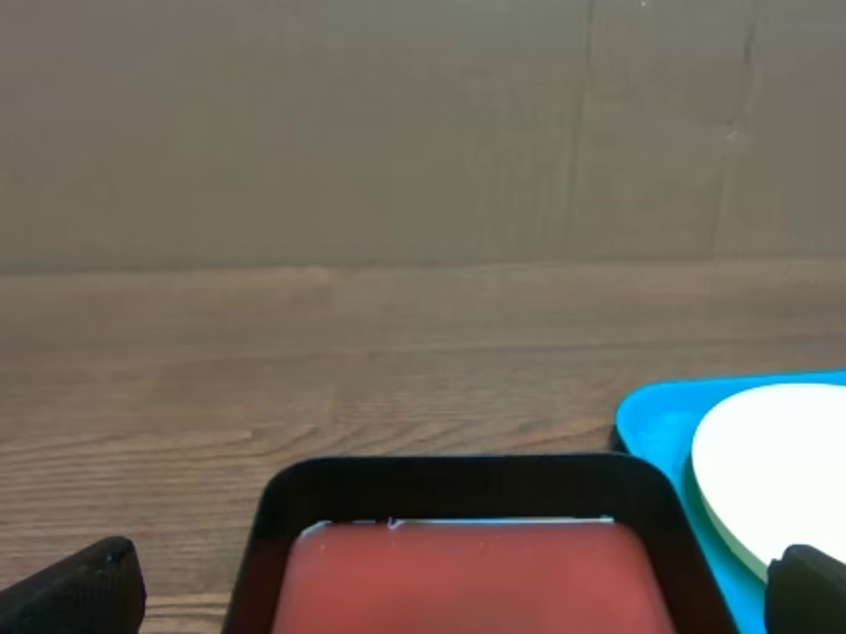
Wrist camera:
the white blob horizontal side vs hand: Right.
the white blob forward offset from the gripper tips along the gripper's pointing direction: 216 mm.
